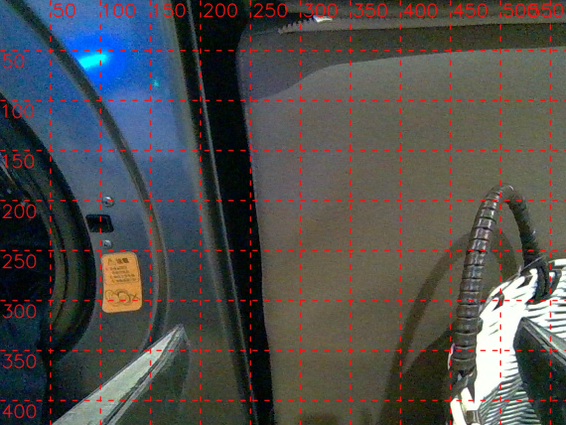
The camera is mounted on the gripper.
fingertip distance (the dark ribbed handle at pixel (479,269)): 13.2 cm
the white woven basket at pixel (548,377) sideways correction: right: 4.5 cm
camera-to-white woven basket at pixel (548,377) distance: 8.7 cm
